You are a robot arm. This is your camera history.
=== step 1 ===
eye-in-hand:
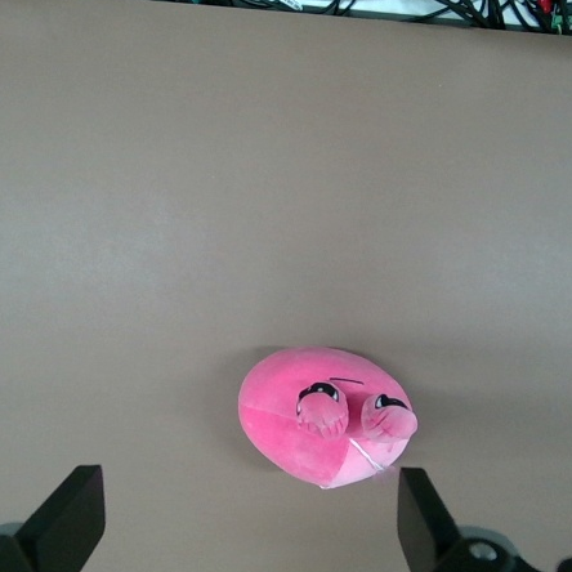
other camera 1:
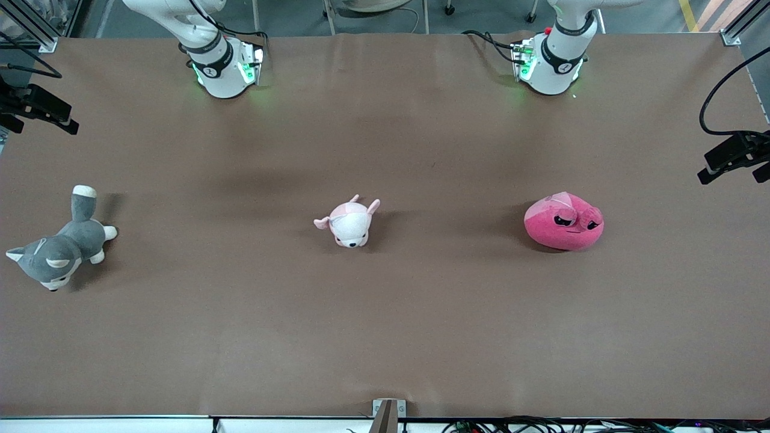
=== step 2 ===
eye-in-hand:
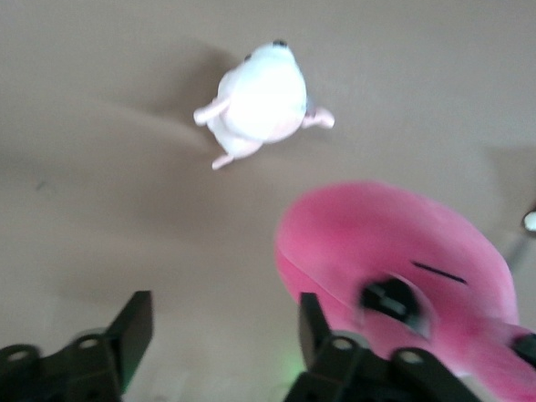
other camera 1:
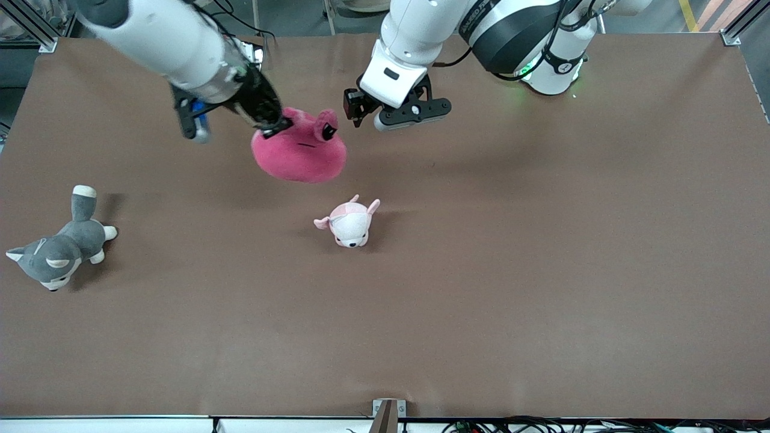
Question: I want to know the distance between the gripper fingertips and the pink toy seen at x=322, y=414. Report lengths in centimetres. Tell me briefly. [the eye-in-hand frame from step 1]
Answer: The pink toy seen at x=322, y=414 is 27.7 centimeters away.

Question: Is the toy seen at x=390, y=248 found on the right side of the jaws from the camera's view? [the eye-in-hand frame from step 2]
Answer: yes

